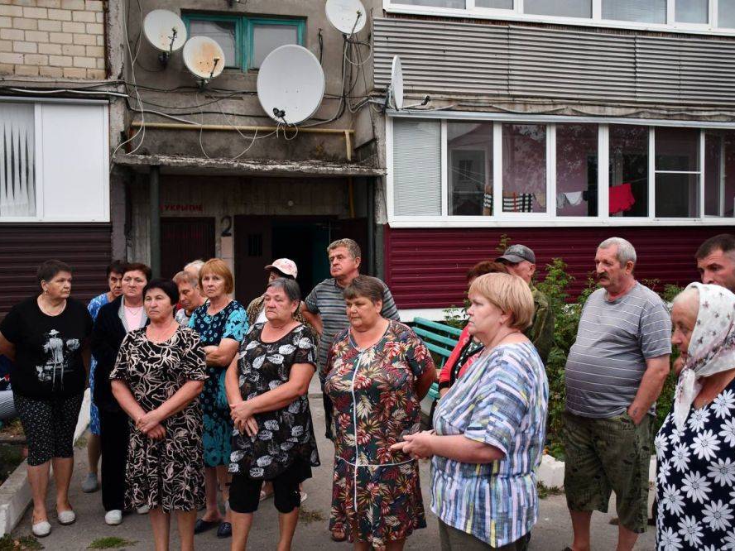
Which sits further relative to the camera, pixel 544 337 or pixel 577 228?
pixel 577 228

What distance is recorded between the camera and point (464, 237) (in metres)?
10.4

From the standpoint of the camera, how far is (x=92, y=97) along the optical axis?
9.24 m

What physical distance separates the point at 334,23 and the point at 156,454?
7741 millimetres

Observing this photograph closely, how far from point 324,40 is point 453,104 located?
250 cm

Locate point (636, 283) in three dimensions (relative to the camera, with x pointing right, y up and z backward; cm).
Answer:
(159, -5, -395)

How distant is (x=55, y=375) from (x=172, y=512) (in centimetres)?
128

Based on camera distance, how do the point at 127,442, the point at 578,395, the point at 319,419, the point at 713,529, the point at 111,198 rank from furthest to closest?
the point at 111,198
the point at 319,419
the point at 127,442
the point at 578,395
the point at 713,529

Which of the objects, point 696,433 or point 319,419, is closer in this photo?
point 696,433

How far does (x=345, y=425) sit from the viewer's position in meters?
3.64

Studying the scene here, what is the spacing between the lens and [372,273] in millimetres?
10189

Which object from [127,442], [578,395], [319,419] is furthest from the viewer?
[319,419]

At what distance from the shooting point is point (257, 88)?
10416mm

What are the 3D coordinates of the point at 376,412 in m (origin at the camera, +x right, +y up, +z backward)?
(0.05, -0.72, -3.59)

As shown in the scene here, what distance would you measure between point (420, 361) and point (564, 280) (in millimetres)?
4706

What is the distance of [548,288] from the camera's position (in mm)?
7379

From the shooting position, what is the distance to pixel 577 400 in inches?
155

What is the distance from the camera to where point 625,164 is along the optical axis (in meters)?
11.1

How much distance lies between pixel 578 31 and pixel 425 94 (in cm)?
284

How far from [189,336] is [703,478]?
2885mm

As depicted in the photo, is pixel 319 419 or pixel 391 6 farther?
pixel 391 6

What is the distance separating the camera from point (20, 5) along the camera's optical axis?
29.4ft

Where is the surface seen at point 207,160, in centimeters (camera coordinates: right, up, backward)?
(-226, 163, -963)
